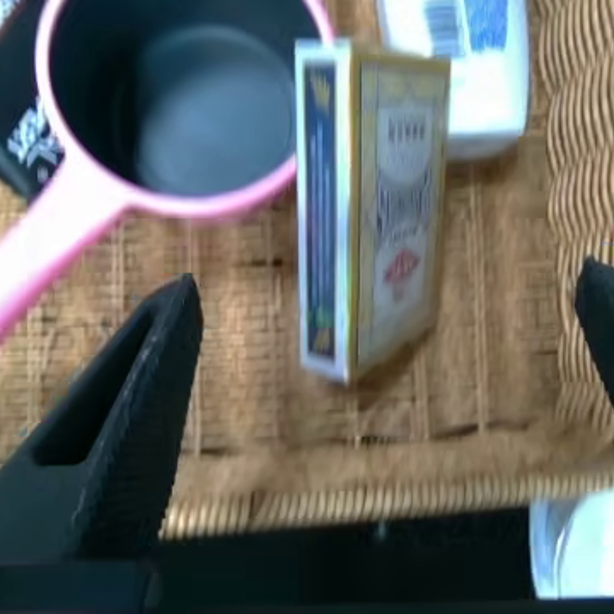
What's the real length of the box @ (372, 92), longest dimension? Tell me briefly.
I'd put the box @ (372, 92) at 10.0 centimeters.
